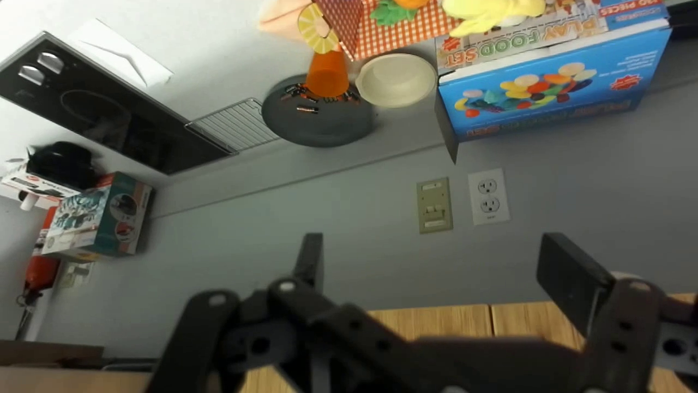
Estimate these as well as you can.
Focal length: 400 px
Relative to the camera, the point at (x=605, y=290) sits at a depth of 12.1 centimetres.
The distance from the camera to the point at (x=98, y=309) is 137.8 centimetres.
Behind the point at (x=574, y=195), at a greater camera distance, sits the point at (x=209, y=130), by 35.9 centimetres.
